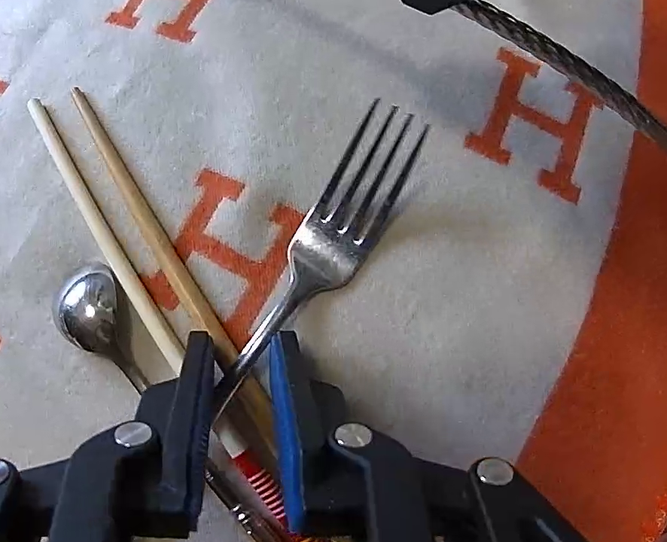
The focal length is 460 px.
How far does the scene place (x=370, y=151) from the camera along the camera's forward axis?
14.2 cm

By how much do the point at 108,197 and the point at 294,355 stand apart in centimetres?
8.3

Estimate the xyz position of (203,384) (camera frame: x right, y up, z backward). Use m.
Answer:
(-0.027, -0.025, -0.096)

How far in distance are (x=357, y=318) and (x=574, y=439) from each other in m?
0.082

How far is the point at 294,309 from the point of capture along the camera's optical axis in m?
0.134

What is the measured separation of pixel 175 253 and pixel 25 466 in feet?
0.309

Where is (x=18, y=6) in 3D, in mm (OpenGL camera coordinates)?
(-147, 129, -157)

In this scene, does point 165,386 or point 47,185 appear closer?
point 165,386

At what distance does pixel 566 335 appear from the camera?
0.430 ft

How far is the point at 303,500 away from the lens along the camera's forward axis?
71mm

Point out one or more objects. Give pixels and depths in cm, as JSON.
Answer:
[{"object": "fork", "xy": [342, 233], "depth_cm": 13.7}, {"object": "orange-and-cream cloth", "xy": [312, 38], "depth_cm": 15.0}]

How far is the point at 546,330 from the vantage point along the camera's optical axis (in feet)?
0.432

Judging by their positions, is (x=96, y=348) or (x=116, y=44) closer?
(x=96, y=348)

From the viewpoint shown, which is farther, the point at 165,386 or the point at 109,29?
the point at 109,29

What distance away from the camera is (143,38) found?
151 millimetres

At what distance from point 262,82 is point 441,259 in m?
0.083

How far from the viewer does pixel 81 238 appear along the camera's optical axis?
0.452ft

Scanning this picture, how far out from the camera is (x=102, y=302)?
0.131 meters
